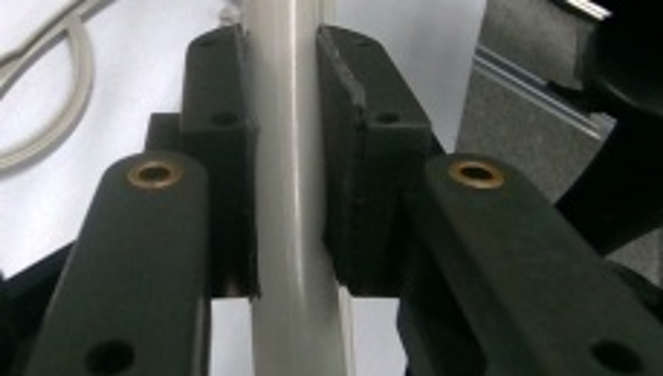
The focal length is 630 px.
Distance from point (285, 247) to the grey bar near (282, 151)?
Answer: 0.6 in
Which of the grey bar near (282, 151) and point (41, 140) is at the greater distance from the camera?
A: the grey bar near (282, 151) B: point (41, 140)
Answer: B
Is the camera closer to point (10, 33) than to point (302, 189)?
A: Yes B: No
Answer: B
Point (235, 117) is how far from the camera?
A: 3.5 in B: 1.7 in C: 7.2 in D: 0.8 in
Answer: A
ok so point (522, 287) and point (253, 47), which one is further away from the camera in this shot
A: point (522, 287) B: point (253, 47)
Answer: B
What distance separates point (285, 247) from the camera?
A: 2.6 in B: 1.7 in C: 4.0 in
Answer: C
